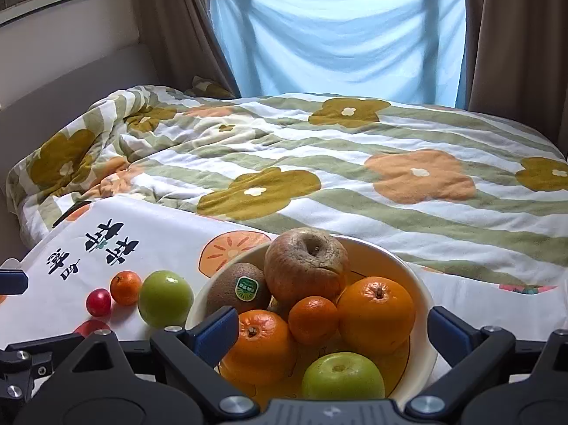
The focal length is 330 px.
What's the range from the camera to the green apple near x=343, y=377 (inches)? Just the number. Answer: 7.2
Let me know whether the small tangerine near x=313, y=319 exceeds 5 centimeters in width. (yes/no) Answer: No.
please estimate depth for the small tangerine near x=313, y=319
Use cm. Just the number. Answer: 21.9
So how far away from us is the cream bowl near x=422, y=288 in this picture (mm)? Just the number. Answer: 254
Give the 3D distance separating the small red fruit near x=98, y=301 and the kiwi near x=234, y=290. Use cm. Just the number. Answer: 17.3
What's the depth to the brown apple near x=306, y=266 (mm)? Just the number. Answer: 241
